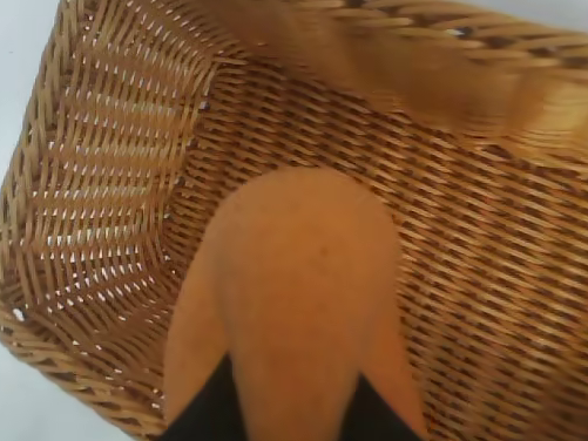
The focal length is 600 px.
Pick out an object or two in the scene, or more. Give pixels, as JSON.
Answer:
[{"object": "orange", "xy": [292, 294]}]

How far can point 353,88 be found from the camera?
0.863 ft

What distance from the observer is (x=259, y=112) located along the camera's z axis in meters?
0.287

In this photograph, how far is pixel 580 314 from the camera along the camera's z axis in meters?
0.242

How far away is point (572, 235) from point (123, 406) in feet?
0.612

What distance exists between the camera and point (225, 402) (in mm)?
88

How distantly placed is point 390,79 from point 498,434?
15.1 centimetres

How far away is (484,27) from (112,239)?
19.3 cm

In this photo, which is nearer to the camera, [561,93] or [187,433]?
[187,433]

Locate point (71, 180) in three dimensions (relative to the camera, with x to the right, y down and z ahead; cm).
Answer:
(-9.7, -1.8, 26.2)

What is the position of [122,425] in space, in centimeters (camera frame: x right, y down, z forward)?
(-6.4, 7.6, 22.7)

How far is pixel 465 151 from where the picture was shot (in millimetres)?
257

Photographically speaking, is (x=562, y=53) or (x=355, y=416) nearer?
(x=355, y=416)

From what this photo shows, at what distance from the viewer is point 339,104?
0.277 meters

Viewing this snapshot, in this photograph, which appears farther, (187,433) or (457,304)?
(457,304)

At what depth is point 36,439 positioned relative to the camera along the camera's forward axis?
0.351 metres

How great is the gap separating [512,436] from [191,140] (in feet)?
0.644

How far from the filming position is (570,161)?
23.4cm
